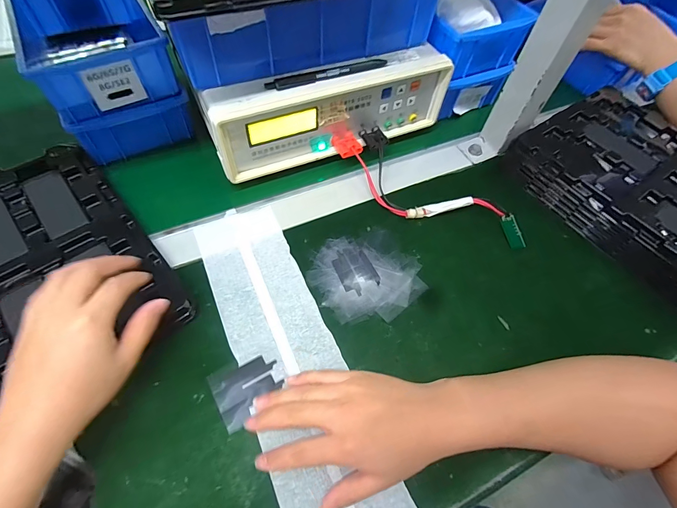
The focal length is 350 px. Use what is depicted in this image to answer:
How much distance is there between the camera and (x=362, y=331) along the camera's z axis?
33.9 centimetres

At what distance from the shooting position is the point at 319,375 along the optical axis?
0.298 meters

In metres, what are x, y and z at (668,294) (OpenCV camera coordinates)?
(0.345, 0.042, 0.369)

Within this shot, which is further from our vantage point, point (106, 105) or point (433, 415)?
point (106, 105)

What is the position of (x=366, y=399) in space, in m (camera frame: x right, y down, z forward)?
(0.021, 0.111, 0.267)

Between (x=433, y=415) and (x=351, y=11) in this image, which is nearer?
(x=433, y=415)

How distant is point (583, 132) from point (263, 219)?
412 mm

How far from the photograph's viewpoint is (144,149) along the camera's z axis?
44.1 centimetres

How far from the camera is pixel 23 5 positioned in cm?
40.8

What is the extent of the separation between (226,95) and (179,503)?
1.166ft

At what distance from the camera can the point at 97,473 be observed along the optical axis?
0.877 feet

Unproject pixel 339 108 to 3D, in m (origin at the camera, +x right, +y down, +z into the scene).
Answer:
(0.001, -0.164, 0.398)

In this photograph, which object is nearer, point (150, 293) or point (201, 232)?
point (150, 293)

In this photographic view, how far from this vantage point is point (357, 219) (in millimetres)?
407

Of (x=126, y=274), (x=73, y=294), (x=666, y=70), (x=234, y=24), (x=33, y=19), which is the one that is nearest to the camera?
(x=73, y=294)

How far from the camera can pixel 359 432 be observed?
25.2 centimetres

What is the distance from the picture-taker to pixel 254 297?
352mm

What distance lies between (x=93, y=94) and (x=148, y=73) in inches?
2.31

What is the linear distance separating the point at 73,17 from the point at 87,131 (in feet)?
0.601

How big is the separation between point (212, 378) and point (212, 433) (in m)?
0.043

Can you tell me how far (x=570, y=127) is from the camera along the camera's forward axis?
0.446 meters

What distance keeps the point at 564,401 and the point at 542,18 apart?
364mm

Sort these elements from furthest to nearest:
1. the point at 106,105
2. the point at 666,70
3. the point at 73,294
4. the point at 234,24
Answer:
the point at 666,70, the point at 106,105, the point at 234,24, the point at 73,294
